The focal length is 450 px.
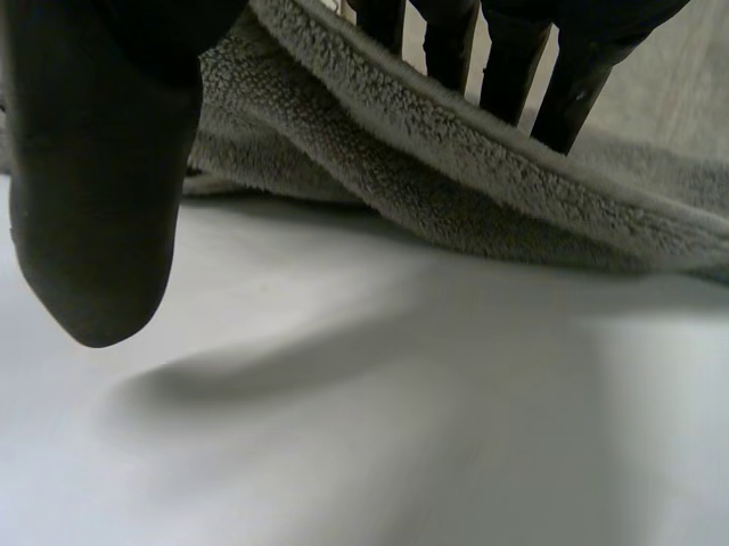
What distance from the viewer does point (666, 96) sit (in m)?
0.516

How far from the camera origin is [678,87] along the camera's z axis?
0.507m

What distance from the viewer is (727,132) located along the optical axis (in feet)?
1.599

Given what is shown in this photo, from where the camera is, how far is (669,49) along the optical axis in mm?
504

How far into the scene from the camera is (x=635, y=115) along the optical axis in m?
0.544

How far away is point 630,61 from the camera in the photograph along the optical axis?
1.750 ft

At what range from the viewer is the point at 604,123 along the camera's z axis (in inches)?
22.45

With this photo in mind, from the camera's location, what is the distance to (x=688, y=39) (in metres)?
0.490
